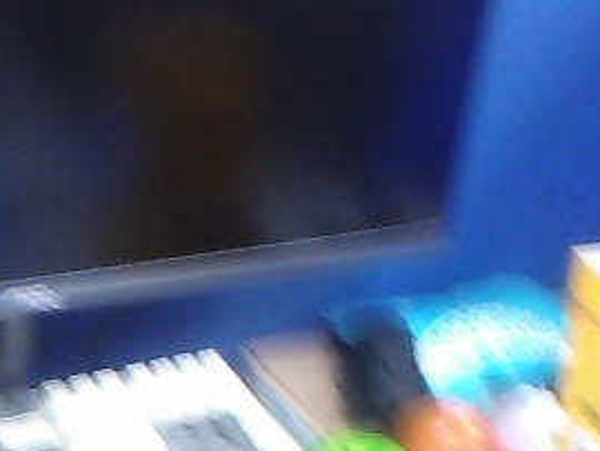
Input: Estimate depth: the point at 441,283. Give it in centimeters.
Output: about 93.9 centimeters
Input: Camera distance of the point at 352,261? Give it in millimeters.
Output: about 694 millimeters
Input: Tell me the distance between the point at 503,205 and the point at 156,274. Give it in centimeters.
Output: about 43.4 centimeters
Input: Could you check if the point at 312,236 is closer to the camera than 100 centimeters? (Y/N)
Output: Y
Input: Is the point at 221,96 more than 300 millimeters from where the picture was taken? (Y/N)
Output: Y
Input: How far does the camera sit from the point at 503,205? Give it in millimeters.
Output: about 940 millimeters
